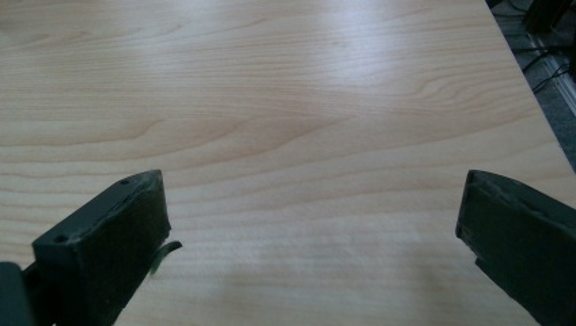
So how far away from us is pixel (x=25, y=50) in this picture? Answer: 23.1 centimetres
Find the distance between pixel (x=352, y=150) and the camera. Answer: 14.2 centimetres
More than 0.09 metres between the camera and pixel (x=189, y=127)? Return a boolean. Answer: true
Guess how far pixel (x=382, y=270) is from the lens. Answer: 11.0 centimetres
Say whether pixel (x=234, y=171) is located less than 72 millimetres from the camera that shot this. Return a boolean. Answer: false
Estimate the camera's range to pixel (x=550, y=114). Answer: 92.0 centimetres
